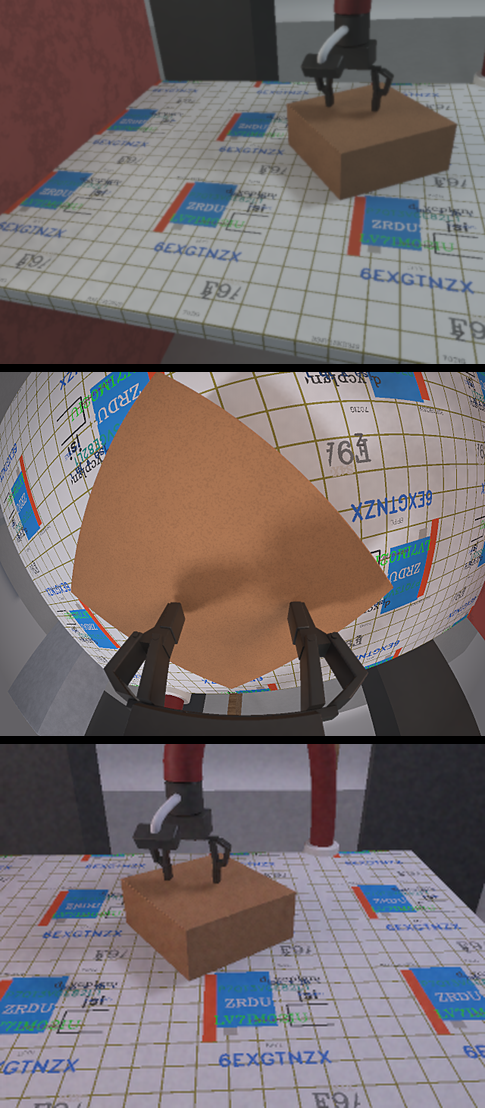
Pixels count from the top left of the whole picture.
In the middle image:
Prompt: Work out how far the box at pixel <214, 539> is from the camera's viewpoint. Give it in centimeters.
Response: 11.5cm.

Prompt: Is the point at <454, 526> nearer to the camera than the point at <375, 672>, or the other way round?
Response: The point at <454, 526>.

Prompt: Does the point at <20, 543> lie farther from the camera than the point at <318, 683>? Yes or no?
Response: Yes.

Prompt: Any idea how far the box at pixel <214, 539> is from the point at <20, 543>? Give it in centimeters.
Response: 52.0cm.

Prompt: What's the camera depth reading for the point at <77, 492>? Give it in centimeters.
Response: 19.4cm.

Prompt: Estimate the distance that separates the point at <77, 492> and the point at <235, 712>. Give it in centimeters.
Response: 197.4cm.

